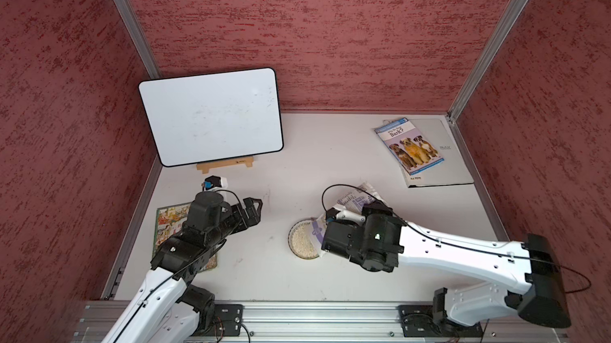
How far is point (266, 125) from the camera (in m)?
0.981
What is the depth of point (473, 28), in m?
0.983
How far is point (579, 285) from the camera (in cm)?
70.7
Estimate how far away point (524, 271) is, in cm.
41.6
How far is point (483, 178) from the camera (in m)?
1.086
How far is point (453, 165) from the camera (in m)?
1.076
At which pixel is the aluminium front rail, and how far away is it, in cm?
(270, 339), 103.5 cm
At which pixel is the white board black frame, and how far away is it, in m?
(196, 118), 0.946 m
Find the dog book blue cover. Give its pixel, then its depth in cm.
(417, 154), 107.0 cm
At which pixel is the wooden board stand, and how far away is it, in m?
(205, 167), 0.998 m
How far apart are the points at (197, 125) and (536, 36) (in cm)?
105.1
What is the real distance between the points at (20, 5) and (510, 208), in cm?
137.0
